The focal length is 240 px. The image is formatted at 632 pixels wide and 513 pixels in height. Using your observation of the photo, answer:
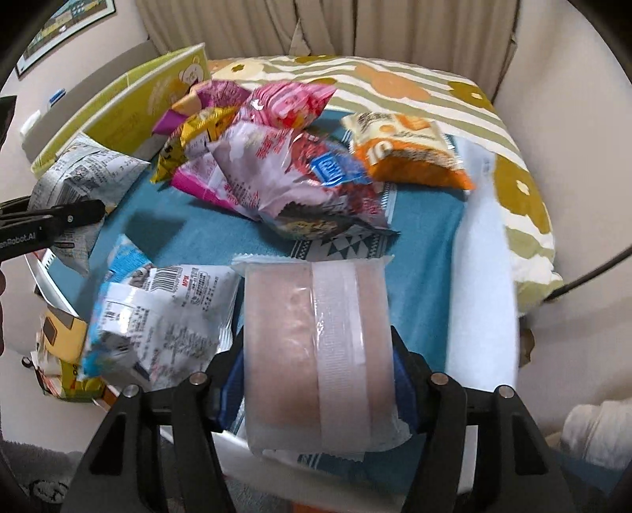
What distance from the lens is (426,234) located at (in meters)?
0.19

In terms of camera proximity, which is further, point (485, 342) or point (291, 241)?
point (291, 241)

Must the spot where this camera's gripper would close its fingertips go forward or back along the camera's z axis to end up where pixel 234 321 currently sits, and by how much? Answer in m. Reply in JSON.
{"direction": "forward", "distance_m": 0.030}

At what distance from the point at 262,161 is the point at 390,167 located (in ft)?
0.36

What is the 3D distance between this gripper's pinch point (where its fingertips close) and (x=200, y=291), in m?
0.08

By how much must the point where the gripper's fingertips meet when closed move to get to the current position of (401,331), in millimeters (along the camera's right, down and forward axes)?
(58, 7, 30)

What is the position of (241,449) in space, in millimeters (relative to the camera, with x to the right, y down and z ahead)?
(-53, 127, 130)

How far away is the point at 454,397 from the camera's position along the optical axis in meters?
0.06

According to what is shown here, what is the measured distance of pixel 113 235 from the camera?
0.22m

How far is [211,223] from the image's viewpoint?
21.2cm

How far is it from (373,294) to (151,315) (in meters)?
0.11

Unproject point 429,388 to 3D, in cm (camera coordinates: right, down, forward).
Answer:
(3.8, 4.1, 6.9)

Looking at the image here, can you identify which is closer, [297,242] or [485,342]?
[485,342]

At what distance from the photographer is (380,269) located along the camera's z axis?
10.6cm

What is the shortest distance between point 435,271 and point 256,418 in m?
0.16

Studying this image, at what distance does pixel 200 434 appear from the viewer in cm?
4.8

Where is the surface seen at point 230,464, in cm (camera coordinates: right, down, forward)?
(-6.1, 13.8, 12.1)

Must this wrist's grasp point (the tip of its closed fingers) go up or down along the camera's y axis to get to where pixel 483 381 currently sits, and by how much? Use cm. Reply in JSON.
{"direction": "down", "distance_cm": 2.4}

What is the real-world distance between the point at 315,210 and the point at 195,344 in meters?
0.10

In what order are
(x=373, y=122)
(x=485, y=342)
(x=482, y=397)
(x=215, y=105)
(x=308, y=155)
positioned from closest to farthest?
1. (x=482, y=397)
2. (x=485, y=342)
3. (x=308, y=155)
4. (x=373, y=122)
5. (x=215, y=105)

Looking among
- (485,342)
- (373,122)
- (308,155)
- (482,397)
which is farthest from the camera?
(373,122)

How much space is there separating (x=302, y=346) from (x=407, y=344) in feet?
0.31

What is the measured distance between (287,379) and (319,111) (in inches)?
11.00

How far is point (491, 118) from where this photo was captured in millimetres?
608

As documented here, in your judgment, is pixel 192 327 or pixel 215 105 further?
pixel 215 105

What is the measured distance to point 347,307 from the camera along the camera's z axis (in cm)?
9.6

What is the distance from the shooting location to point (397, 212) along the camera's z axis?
0.20 meters
